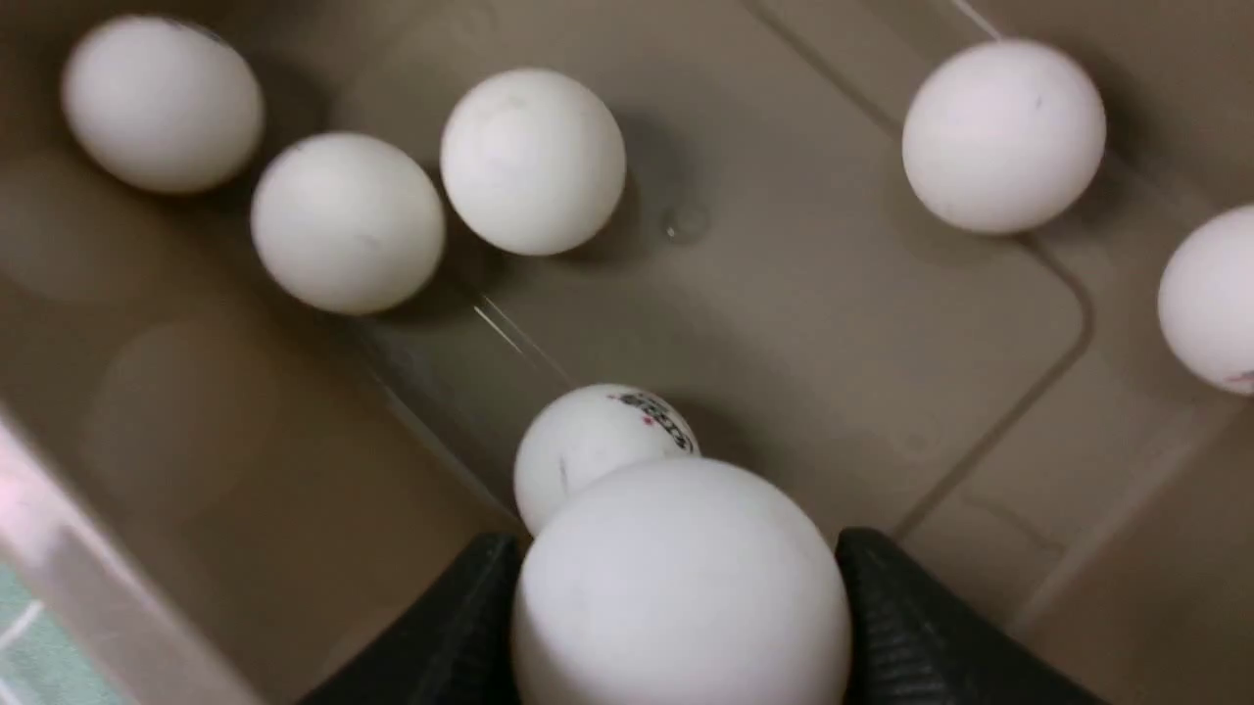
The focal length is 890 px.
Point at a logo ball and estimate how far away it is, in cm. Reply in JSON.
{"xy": [593, 442], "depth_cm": 18.1}
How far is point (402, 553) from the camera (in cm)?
17.4
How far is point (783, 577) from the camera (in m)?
0.097
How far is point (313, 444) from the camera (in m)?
0.181
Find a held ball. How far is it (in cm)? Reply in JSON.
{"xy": [681, 587], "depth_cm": 9.4}
